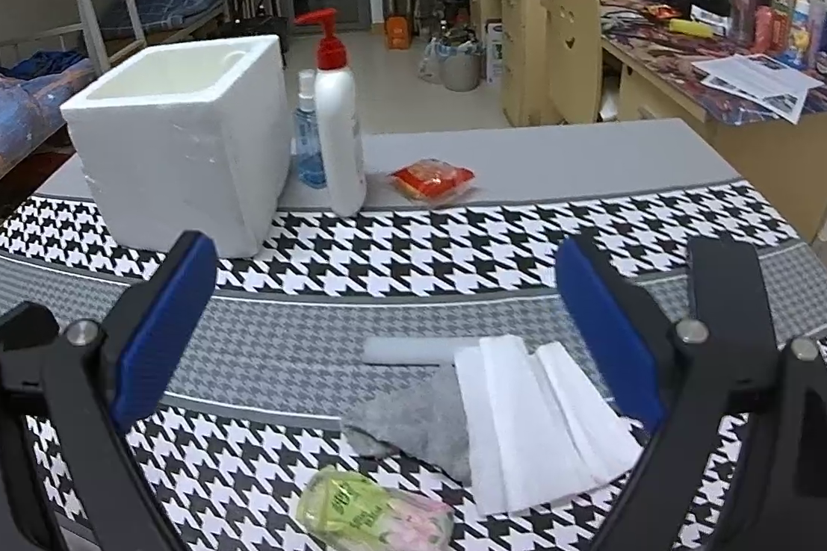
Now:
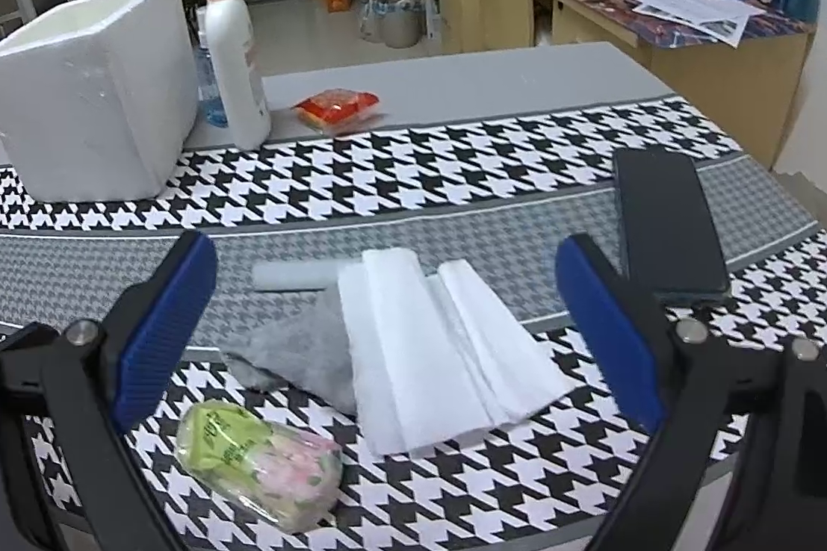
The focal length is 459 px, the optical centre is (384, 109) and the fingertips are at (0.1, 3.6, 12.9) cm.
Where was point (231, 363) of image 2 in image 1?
[350, 433]
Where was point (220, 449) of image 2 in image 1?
[350, 515]
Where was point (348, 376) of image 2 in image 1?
[464, 449]
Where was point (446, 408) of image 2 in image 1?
[547, 477]
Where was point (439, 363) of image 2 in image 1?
[544, 438]
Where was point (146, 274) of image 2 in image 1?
[251, 338]
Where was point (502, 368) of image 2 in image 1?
[591, 441]
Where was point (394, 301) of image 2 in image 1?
[506, 383]
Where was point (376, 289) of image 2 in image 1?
[491, 372]
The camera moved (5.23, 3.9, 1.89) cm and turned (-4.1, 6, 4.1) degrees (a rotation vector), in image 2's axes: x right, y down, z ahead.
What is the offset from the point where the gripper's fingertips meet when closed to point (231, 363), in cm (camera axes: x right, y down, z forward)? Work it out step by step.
In image 1: (350, 433)
Lens distortion: too large to triangulate
Depth ≈ 21.1 cm
Right of the camera ≈ -8.3 cm
Down from the camera ≈ 13.7 cm
From the fingertips = (right, down, depth) - fingertips = (-8.3, 13.7, 21.1) - (0.1, 3.6, 12.9) = (-8.4, 10.1, 8.2) cm
Between the fingers? no
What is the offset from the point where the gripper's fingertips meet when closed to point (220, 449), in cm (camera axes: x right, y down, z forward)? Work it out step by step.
In image 1: (350, 515)
Lens distortion: too large to triangulate
Depth ≈ 15.2 cm
Right of the camera ≈ -7.3 cm
Down from the camera ≈ 15.0 cm
From the fingertips = (right, down, depth) - fingertips = (-7.3, 15.0, 15.2) - (0.1, 3.6, 12.9) = (-7.4, 11.4, 2.3) cm
Between the fingers? no
